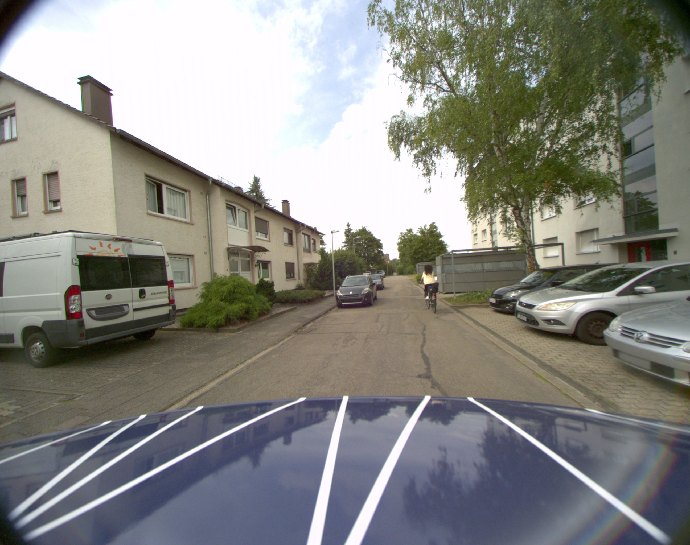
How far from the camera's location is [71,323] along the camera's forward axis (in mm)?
4342

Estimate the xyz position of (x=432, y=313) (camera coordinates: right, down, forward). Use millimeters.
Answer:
(3114, 1386, 8766)

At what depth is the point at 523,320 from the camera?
218 inches

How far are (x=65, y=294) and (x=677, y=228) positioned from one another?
18.7 metres

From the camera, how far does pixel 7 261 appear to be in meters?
4.57

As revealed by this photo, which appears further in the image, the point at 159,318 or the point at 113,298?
the point at 159,318

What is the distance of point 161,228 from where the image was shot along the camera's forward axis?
9.06 m

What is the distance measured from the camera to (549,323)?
4.73 meters

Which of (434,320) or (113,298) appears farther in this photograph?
(434,320)

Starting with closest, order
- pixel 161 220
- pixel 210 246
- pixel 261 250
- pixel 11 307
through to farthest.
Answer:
pixel 11 307, pixel 161 220, pixel 210 246, pixel 261 250

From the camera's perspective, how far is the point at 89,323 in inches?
180

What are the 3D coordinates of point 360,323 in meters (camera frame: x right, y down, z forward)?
(0.48, 1.65, 8.25)

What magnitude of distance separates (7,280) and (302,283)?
16944 millimetres

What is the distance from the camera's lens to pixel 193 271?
10713 millimetres

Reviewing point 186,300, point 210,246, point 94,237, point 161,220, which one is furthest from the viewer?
point 210,246

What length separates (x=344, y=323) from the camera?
8564 millimetres

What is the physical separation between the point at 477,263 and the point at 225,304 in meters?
12.8

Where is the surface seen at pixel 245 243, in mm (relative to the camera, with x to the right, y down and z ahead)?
(-5480, -1730, 13203)

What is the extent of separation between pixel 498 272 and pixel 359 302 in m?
8.45

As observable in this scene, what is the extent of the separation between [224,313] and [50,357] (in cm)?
321

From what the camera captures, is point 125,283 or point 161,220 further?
point 161,220

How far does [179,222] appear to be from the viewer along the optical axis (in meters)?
9.97

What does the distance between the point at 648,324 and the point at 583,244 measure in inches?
609
